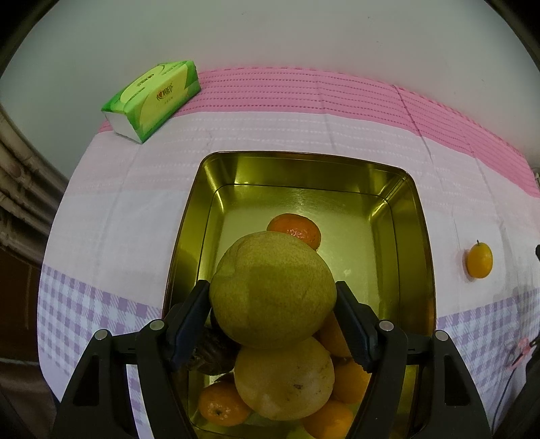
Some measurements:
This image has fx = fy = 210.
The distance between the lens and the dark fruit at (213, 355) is 11 cm.
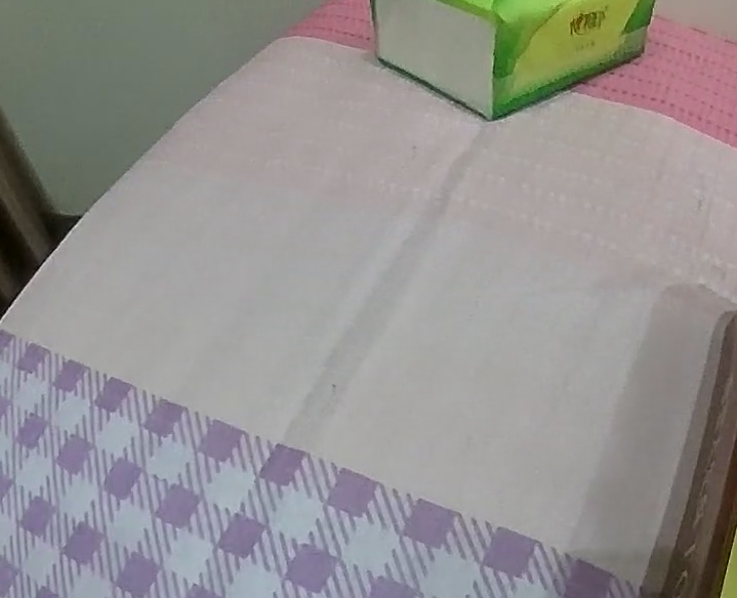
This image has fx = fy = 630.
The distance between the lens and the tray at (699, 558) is 13 cm.
